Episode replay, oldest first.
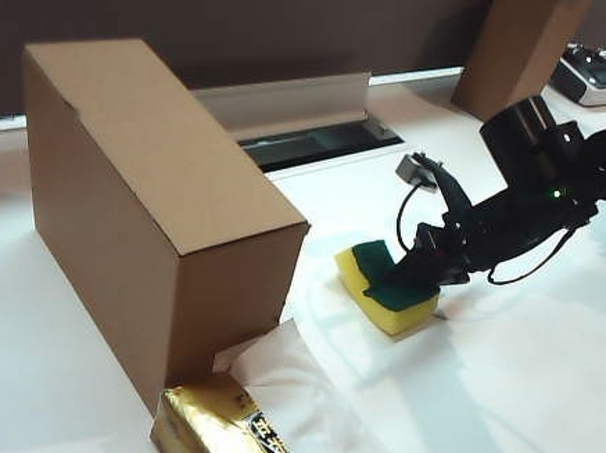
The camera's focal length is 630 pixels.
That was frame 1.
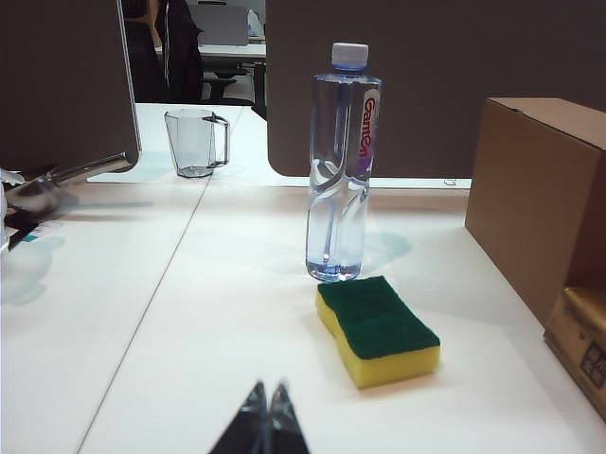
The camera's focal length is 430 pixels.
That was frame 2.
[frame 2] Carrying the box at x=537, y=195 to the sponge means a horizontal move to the left in the frame.
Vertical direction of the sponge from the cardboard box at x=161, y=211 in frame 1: down
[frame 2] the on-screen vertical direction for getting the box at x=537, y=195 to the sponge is down
